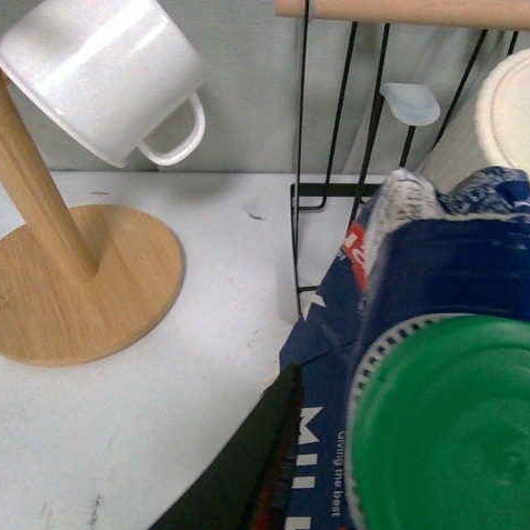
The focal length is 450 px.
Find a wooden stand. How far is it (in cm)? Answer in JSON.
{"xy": [72, 279], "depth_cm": 26.5}
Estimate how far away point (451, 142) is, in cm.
18.7
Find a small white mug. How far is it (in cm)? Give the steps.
Position in the image: (99, 67)
Opposite edges: (62, 128), (170, 20)
Apparent span = sqrt((170 - 62)**2 + (128 - 20)**2) = 153 px
Actual span ~ 6.4 cm
Depth = focal length * actual span / apparent span = 450 * 6.4 / 153 = 18.8 cm
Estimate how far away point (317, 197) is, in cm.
35.7
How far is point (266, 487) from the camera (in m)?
0.067
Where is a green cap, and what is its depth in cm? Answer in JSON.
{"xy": [493, 435], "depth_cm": 5.4}
